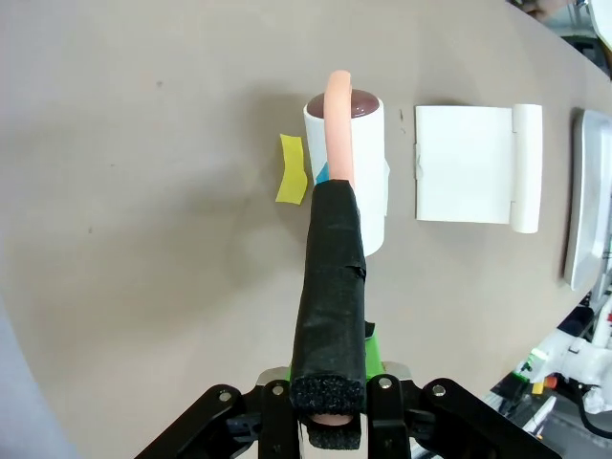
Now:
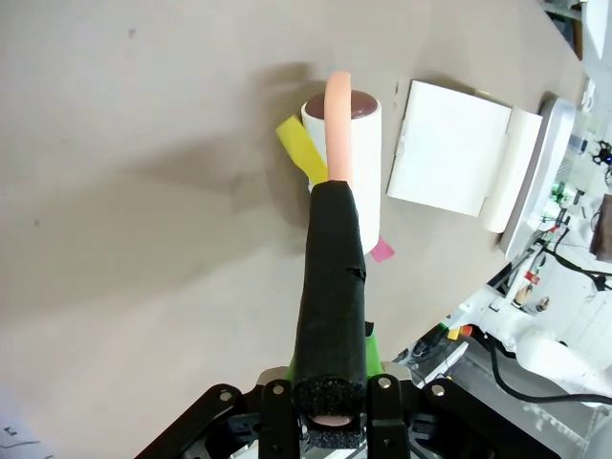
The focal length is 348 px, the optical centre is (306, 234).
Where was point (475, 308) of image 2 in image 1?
[555, 354]
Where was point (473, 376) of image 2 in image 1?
[569, 436]
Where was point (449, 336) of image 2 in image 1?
[534, 390]
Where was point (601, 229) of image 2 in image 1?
out of view
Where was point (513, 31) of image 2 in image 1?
[516, 49]
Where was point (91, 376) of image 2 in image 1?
[131, 390]
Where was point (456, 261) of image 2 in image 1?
[517, 296]
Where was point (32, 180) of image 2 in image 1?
[85, 196]
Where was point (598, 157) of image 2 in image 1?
out of view
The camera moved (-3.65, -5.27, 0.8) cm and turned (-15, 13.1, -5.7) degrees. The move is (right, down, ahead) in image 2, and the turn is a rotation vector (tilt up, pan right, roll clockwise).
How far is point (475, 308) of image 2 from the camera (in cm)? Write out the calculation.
Match in image 1: (555, 354)
Lens distortion: too large to triangulate
Estimated depth: about 92.4 cm
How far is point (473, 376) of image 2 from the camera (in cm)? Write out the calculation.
Match in image 1: (569, 436)
Lens distortion: too large to triangulate
Estimated depth: about 329.3 cm
